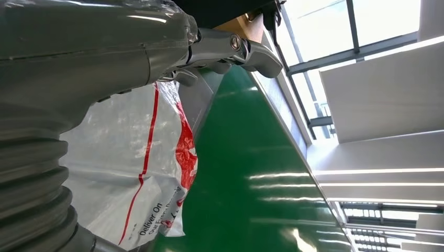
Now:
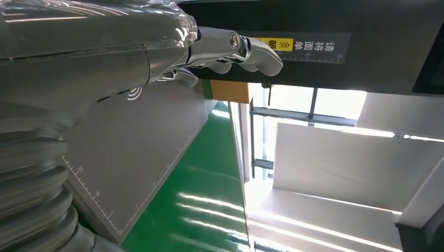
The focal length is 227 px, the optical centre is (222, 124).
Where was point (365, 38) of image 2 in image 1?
out of view
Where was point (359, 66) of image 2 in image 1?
out of view
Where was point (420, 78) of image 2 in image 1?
out of view
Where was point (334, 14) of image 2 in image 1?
out of view
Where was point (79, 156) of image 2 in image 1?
out of view
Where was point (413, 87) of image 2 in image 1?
out of view
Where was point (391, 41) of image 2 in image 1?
out of view
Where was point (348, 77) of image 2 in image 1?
out of view
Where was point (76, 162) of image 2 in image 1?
out of view
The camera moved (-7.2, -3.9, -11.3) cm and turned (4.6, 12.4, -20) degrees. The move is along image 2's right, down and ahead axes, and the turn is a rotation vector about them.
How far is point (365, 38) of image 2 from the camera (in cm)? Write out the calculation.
Same point in image 1: out of view, so can't triangulate
Depth by eye ≈ 30.6 cm
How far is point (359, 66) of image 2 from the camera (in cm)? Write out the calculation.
Same point in image 1: out of view, so can't triangulate
Depth by eye ≈ 32.9 cm
